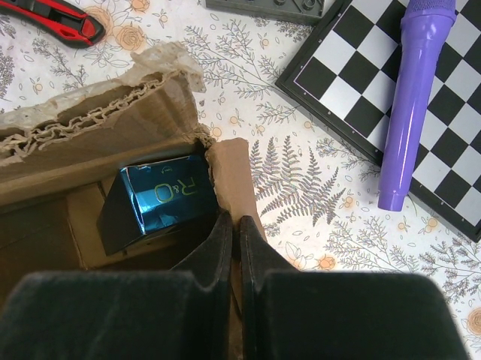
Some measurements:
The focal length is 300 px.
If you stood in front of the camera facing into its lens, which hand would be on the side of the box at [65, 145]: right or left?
right
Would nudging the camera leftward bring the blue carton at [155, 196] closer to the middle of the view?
yes
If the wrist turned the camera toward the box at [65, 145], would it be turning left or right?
left
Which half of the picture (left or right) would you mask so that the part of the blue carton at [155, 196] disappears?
left
